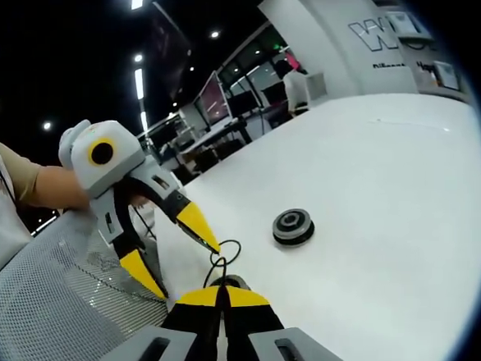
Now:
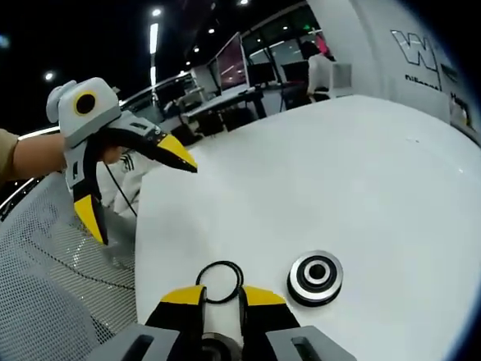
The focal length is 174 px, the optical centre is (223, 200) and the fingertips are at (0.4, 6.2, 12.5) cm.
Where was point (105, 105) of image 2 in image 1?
[124, 153]
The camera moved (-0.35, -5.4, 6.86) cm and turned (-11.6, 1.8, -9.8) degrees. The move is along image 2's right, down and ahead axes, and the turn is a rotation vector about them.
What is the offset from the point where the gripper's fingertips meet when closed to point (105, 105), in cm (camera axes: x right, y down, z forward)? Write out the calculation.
Match in image 1: (124, 153)
Lens distortion: too large to triangulate
Depth ~ 13.7 cm
Right of the camera ~ -12.8 cm
Down from the camera ~ -10.4 cm
From the fingertips = (right, down, depth) - fingertips = (-12.8, -10.4, 13.7) - (0.4, 6.2, 12.5) = (-13.2, -16.6, 1.2) cm
Between the fingers? no
